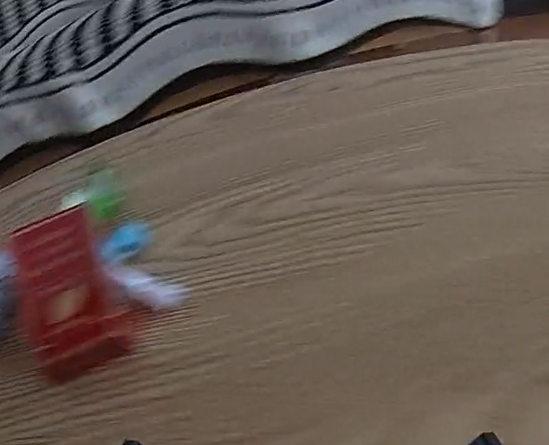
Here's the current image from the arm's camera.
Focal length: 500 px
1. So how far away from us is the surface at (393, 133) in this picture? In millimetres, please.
I'd estimate 351 mm.
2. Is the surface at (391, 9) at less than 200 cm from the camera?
yes
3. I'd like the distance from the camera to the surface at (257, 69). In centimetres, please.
Around 93.8 cm.
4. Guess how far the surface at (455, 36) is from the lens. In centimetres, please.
It's 98.6 cm away.
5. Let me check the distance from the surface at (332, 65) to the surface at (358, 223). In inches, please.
approx 29.4 in
